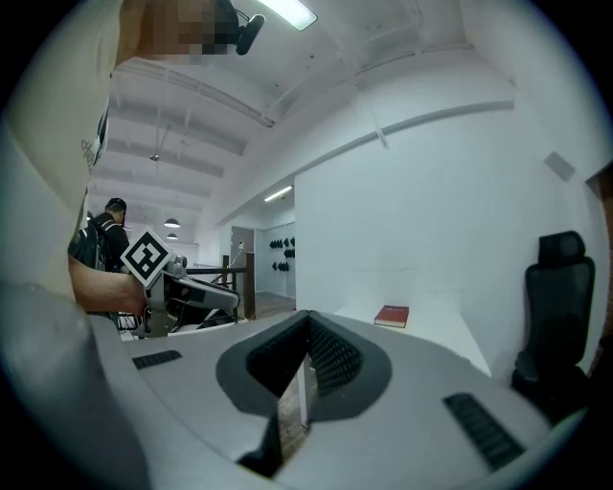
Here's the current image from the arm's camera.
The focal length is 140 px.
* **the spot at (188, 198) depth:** 14.2 feet
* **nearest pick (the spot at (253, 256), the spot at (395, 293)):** The spot at (395, 293)
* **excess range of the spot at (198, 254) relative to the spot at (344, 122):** 13.8 feet
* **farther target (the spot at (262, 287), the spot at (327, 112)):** The spot at (262, 287)
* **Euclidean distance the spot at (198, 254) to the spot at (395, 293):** 22.4 feet
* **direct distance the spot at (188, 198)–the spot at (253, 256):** 14.4 feet
